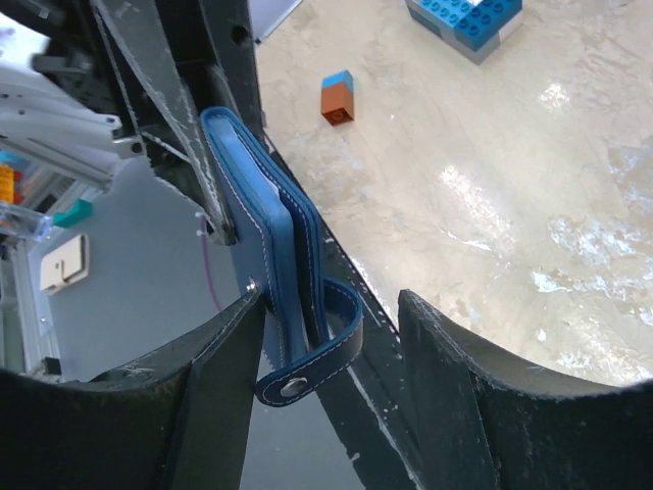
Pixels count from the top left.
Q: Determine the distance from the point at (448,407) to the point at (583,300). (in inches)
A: ~12.9 in.
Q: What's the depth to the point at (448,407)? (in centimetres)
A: ~8.5 cm.
